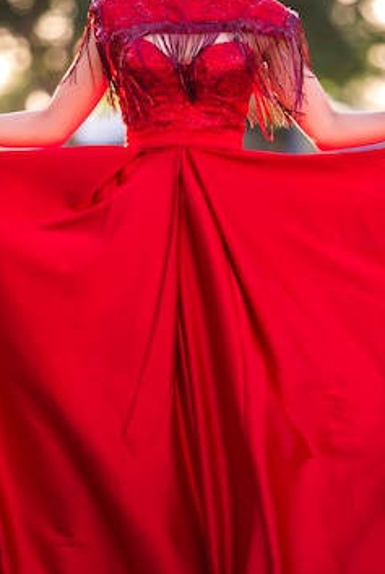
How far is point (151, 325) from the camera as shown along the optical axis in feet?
15.3

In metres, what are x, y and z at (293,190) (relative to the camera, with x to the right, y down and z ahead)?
(0.22, -0.21, 4.77)

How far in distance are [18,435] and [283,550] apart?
62 cm

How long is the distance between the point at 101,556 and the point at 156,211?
75 cm

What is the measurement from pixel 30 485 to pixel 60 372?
0.25m

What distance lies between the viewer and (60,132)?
4.96 meters

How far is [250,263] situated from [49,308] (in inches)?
17.4

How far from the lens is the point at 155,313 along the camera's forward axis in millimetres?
4669

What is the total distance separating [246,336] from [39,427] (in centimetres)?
48

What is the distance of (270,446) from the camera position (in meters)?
4.60

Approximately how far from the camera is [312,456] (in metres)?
4.60

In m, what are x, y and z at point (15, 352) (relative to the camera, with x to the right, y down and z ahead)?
(-0.38, 0.14, 4.67)

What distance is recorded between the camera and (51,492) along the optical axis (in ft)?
15.2

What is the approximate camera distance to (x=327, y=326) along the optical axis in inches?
185

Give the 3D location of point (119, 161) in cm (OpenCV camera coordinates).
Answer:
(-16, -28, 480)

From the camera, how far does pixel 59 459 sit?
15.2 feet

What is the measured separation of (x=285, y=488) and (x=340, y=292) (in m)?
0.45

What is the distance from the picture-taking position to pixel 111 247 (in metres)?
4.71
